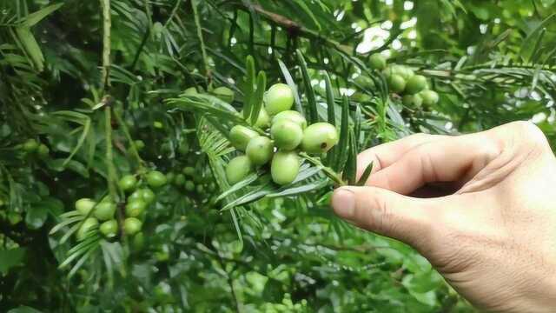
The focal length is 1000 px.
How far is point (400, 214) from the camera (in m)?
0.640
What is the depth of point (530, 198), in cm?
64.4
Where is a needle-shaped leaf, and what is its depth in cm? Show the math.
Location: (343, 136)
Edge pixels: (340, 170), (347, 96)
Size in the image = √((347 − 340)² + (170 − 96)²) = 74 px
Physical size ≈ 4.4 cm
Depth = focal length × physical size / size in the image = 1000 × 4.4 / 74 = 59.5 cm
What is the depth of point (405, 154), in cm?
72.9
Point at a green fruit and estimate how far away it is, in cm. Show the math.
Location: (319, 137)
Edge pixels: (301, 145), (336, 130)
Size in the image = √((336 − 301)² + (145 − 130)²) = 38 px
Physical size ≈ 2.2 cm
Depth = focal length × physical size / size in the image = 1000 × 2.2 / 38 = 57.9 cm
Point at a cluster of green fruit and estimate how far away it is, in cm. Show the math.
Location: (278, 139)
Edge pixels: (226, 169), (327, 123)
Size in the image = √((327 − 226)² + (169 − 123)²) = 111 px
Physical size ≈ 6.4 cm
Depth = focal length × physical size / size in the image = 1000 × 6.4 / 111 = 57.7 cm
